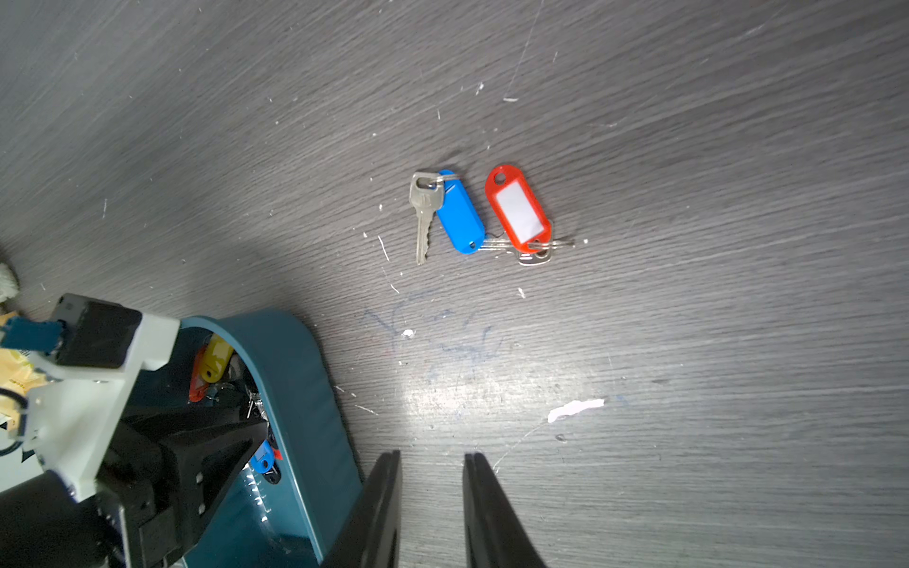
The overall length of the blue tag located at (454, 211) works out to 3.8 cm.
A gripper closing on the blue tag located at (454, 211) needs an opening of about 2.1 cm.
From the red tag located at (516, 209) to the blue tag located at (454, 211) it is 3.6 cm.
